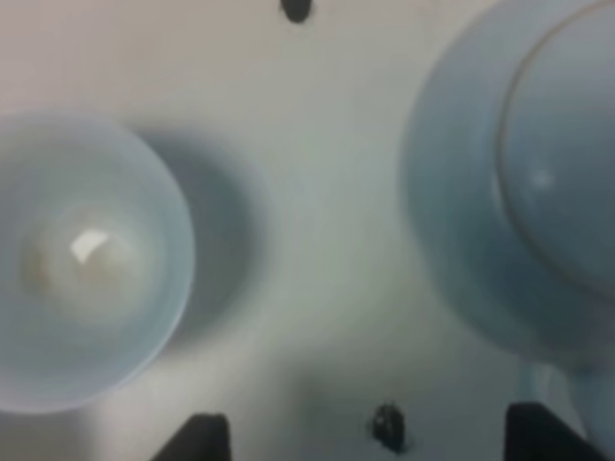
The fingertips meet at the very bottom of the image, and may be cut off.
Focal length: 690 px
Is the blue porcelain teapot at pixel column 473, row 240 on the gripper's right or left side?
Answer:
right
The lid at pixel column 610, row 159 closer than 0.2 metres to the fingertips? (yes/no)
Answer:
Yes
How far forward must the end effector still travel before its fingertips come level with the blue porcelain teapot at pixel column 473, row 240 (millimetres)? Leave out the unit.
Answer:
62
